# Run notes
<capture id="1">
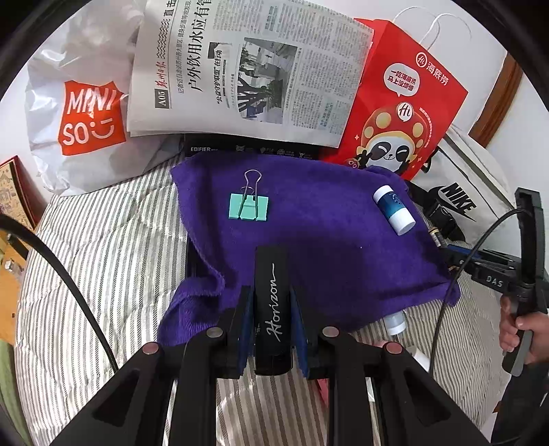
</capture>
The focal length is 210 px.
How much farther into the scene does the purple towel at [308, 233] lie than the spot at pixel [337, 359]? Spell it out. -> Eighteen centimetres
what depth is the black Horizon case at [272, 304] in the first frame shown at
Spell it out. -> Twelve centimetres
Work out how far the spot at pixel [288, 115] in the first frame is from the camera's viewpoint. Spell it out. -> Twenty-two centimetres
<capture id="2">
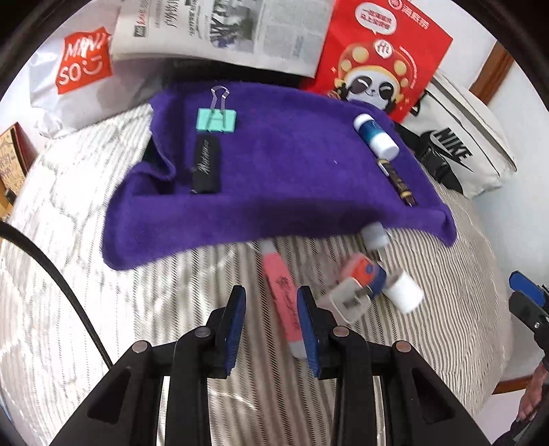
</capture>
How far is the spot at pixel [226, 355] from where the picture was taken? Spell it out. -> Seven centimetres
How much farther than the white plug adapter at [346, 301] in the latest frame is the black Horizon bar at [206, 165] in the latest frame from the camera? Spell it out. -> Four centimetres
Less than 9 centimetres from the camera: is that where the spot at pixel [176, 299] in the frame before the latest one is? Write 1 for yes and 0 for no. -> 0
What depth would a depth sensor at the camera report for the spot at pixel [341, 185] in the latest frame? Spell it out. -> Twenty-one centimetres
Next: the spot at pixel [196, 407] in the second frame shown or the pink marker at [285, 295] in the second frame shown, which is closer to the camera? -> The spot at pixel [196, 407] in the second frame shown
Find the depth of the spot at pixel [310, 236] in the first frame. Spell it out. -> Twenty-four centimetres
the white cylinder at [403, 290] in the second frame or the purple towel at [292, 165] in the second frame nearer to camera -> The white cylinder
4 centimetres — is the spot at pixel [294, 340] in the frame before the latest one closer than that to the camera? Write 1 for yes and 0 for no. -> 0
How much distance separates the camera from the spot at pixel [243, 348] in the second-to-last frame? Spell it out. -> Eight centimetres
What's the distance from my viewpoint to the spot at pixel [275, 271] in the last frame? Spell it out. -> Fifteen centimetres
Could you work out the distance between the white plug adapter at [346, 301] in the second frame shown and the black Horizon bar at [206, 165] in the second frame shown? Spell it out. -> Fifteen centimetres
